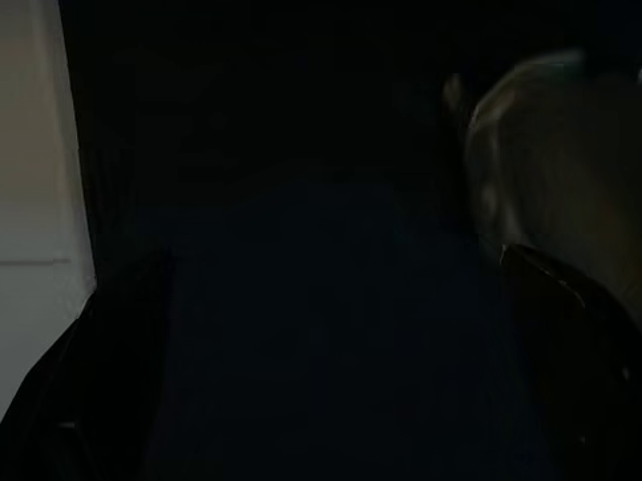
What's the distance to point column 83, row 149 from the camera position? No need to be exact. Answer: 56 cm
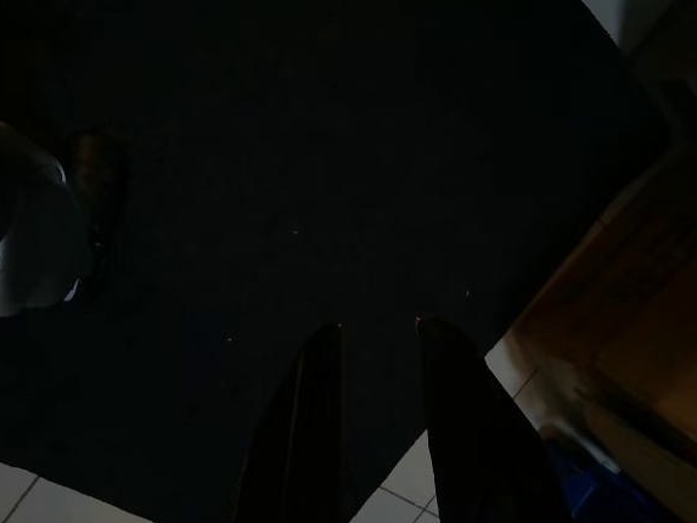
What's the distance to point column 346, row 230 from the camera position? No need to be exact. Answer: 64 cm
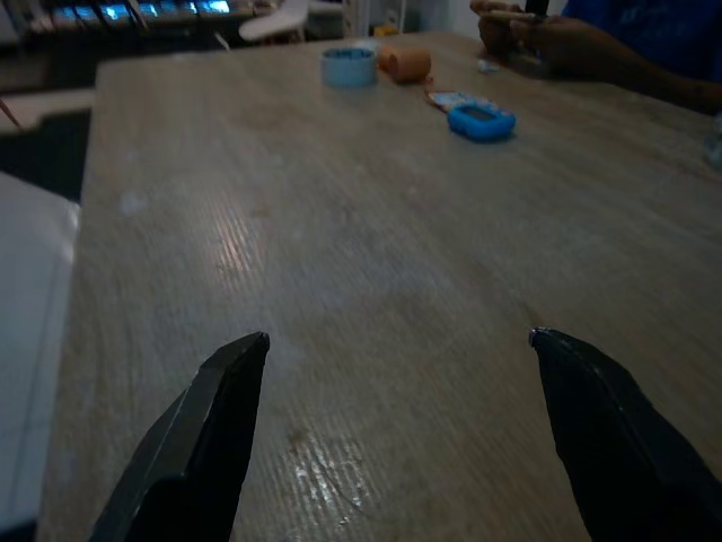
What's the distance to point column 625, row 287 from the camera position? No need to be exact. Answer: 27 cm
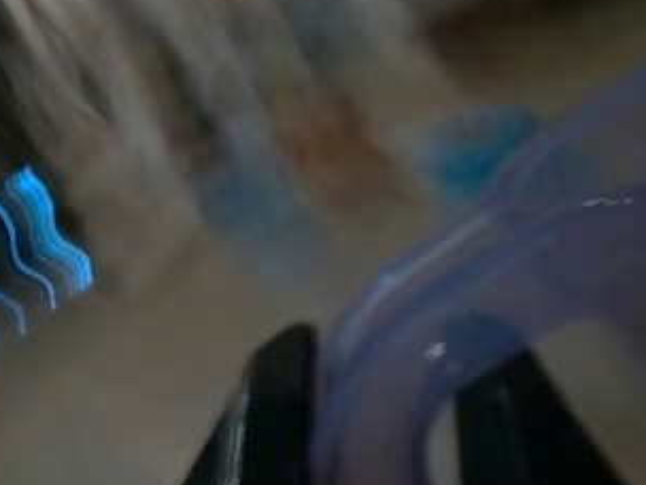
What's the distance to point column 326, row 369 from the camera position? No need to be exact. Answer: 9 cm
